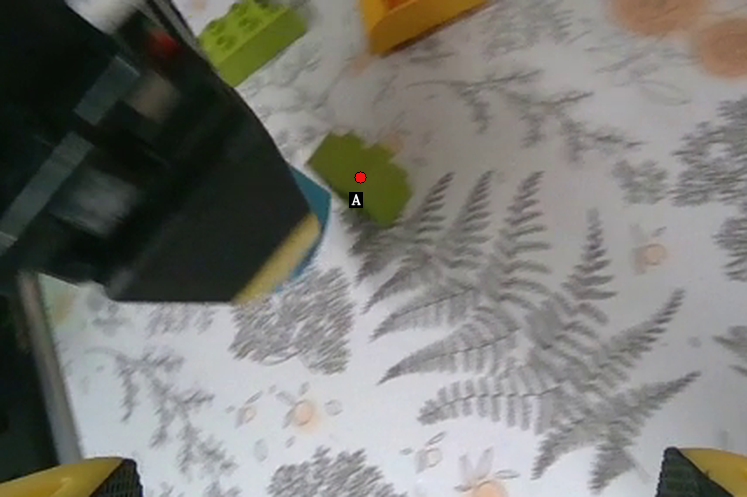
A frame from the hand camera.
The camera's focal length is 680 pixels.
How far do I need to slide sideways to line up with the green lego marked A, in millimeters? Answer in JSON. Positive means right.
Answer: {"right_mm": -12}
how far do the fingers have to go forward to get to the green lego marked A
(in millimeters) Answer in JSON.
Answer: {"answer_mm": 180}
